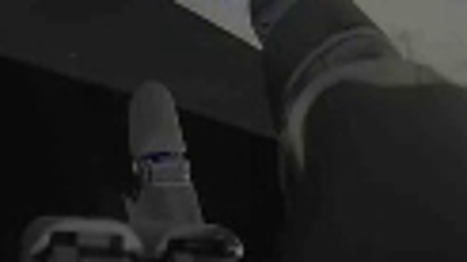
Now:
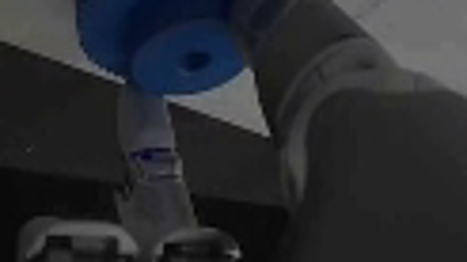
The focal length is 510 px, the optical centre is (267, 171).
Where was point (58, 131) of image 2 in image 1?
[102, 38]
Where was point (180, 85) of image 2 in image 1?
out of view
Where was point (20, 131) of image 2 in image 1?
[69, 35]
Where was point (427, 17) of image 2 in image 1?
out of view
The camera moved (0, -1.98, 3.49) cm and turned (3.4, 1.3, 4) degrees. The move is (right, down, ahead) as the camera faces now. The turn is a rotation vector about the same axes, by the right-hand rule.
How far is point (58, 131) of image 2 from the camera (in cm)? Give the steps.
Match in image 1: (102, 38)
Lens distortion: too large to triangulate
Estimated depth ~ 22.6 cm
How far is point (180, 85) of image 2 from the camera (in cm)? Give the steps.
Match in image 1: out of view, so can't triangulate
Estimated depth ~ 14.9 cm
